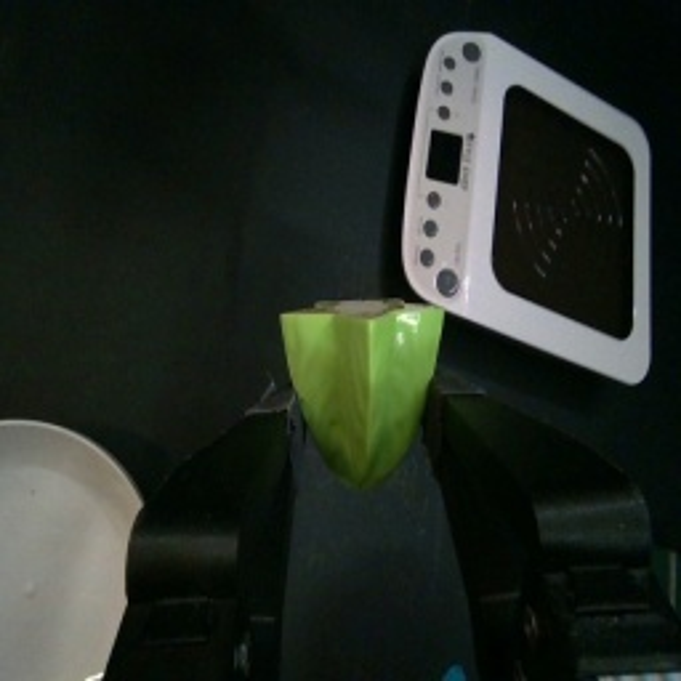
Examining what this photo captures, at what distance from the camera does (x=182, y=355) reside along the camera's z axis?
0.757 feet

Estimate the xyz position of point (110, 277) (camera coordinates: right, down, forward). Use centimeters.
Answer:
(-12.7, -2.5, 22.6)

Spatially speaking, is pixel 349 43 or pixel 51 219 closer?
pixel 51 219

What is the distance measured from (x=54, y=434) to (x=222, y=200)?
12.9 centimetres

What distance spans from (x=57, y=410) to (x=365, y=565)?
17.6 centimetres

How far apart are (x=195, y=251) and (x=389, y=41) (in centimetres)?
19.2

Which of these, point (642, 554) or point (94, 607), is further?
point (94, 607)

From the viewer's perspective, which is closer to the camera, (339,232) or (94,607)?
(94,607)

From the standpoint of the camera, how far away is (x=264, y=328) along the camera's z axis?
248 millimetres

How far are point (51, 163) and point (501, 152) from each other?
0.28 m

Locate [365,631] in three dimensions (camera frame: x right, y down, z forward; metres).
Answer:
(0.013, 0.125, 0.235)

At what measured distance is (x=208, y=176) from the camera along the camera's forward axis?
0.25 m

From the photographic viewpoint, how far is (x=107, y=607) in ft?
0.65

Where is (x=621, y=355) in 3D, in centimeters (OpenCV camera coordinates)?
(19.3, 0.9, 28.7)

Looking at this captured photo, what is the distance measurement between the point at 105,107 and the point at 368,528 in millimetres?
240

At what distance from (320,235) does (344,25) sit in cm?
12.8

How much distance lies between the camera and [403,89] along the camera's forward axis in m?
0.31

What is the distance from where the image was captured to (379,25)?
314 mm

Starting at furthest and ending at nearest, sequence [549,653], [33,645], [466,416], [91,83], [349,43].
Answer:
[349,43] → [91,83] → [33,645] → [466,416] → [549,653]

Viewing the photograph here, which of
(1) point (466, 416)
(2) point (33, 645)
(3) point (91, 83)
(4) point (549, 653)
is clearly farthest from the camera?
(3) point (91, 83)

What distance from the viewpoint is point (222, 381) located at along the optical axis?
0.23 metres

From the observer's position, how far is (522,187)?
28.9cm

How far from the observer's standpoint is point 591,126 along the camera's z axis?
1.042 ft
